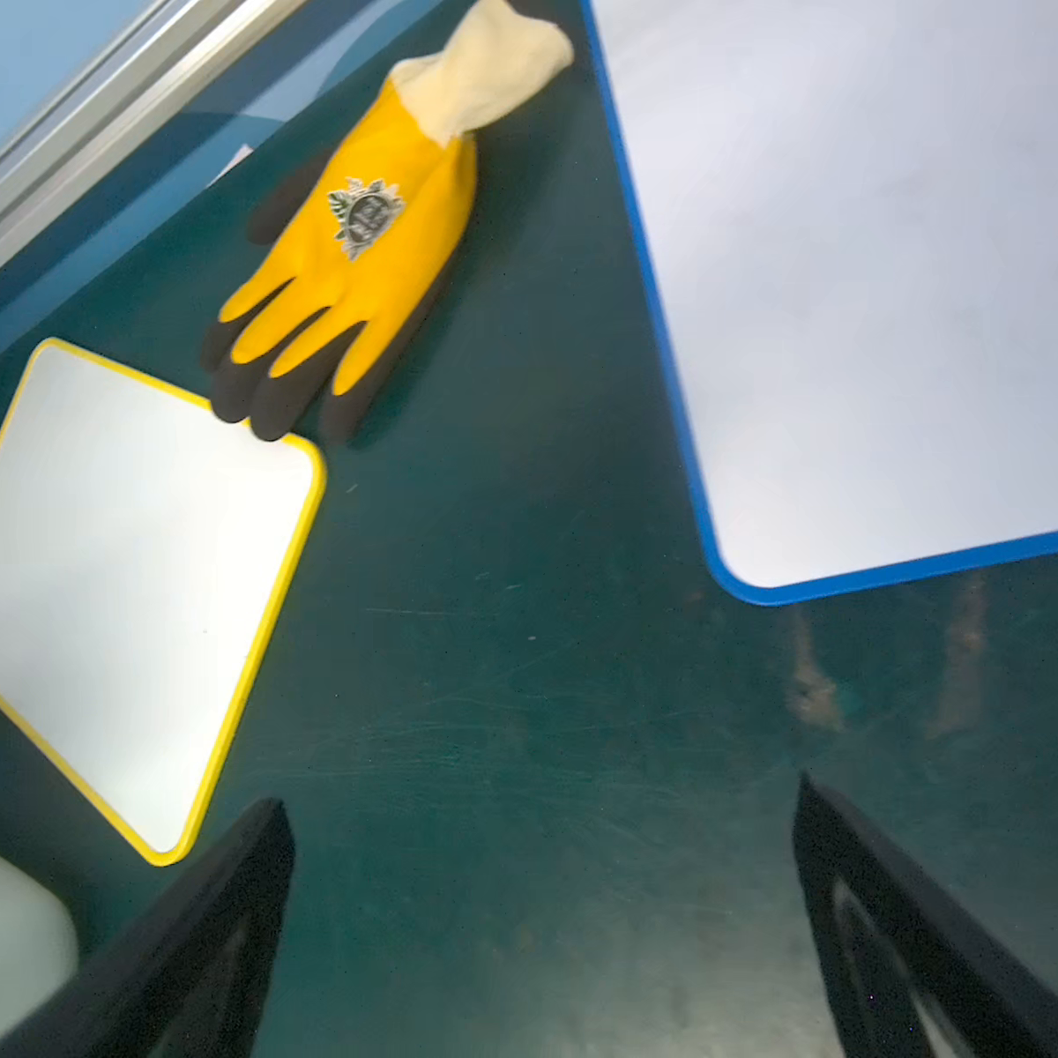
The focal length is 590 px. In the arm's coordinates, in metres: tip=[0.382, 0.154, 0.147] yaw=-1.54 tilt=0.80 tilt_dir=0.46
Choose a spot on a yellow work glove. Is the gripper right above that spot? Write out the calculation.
Yellow work glove: pixel (331, 306)
Where the gripper would land: (678, 743)
Gap right in the image ≈ -0.155 m
Gap up in the image ≈ 0.189 m
Image right, in the arm's axes = (cos(yaw), sin(yaw)) = (cos(-1.54), sin(-1.54)) = (0.031, -1.000)
Image up, in the arm's axes = (-sin(yaw), cos(yaw)) = (1.000, 0.031)
Move = gap right * image right + gap up * image up = -0.155 * (0.031, -1.000) + 0.189 * (1.000, 0.031) = (0.184, 0.161) m
Goal = tip + move = (0.382, 0.154) + (0.184, 0.161) = (0.566, 0.315) m
Distance to move = sqrt(0.184^2 + 0.161^2) = 0.244 m
Lined up (within 0.02 m)? 0.244 >= 0.02, so no
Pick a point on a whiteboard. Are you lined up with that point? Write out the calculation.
Whiteboard: pixel (137, 523)
Where the gripper would land: (678, 743)
Gap right in the image ≈ -0.314 m
Gap up in the image ≈ 0.103 m
Image right, in the arm's axes = (cos(yaw), sin(yaw)) = (cos(-1.54), sin(-1.54)) = (0.031, -1.000)
Image up, in the arm's axes = (-sin(yaw), cos(yaw)) = (1.000, 0.031)
Move = gap right * image right + gap up * image up = -0.314 * (0.031, -1.000) + 0.103 * (1.000, 0.031) = (0.093, 0.317) m
Goal = tip + move = (0.382, 0.154) + (0.093, 0.317) = (0.475, 0.471) m
Distance to move = sqrt(0.093^2 + 0.317^2) = 0.330 m
Lined up (within 0.02 m)? 0.330 >= 0.02, so no
